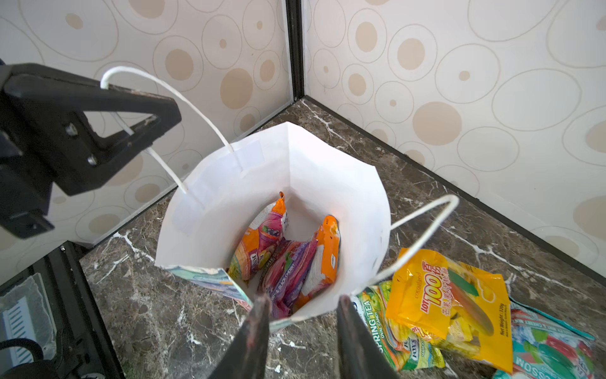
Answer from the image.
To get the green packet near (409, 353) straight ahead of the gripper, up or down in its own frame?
Down.
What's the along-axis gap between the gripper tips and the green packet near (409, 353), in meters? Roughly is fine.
0.13 meters.
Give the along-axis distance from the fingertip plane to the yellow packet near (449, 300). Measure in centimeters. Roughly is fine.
16 centimeters.
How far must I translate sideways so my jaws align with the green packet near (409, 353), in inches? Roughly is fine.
Right: 7 inches.
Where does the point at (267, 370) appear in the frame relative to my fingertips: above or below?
Below.
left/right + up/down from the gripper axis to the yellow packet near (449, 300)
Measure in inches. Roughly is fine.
Right: 9 inches / down: 8 inches.
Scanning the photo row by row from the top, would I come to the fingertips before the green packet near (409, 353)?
Yes.
